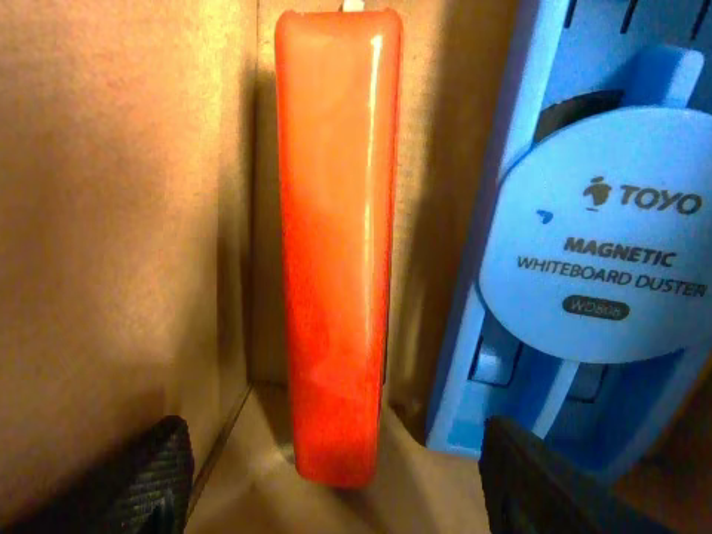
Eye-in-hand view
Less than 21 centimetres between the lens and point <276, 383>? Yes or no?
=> yes
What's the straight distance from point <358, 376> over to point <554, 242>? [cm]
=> 4.5
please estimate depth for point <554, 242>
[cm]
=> 8.9
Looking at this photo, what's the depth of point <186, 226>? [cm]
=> 9.2
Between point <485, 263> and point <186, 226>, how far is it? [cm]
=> 5.8
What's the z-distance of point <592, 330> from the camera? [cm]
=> 9.6
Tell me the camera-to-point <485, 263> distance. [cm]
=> 9.3
